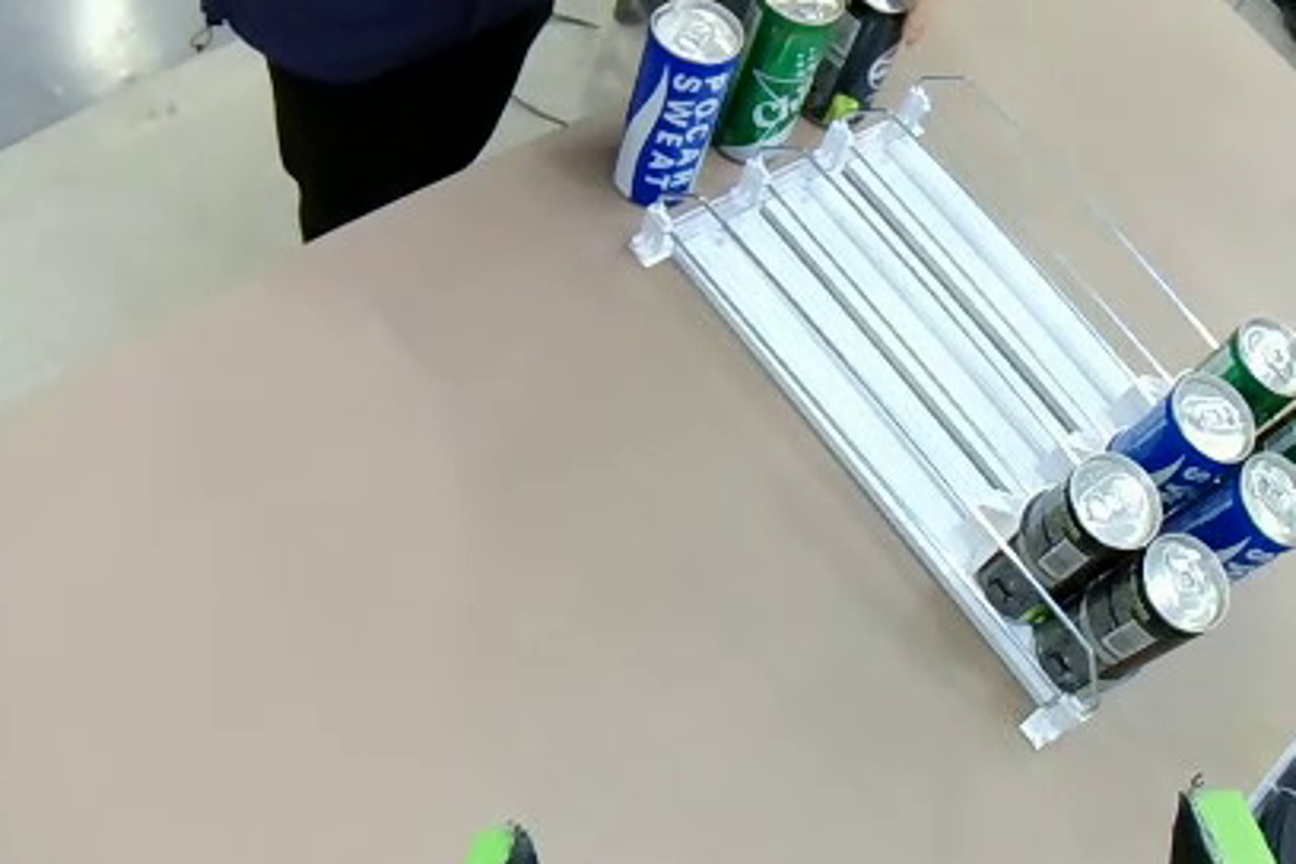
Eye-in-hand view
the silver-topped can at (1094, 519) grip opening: 4.9 centimetres
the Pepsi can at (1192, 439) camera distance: 55.5 centimetres
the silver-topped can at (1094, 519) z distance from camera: 54.0 centimetres
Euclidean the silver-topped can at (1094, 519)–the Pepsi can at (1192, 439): 7.2 centimetres
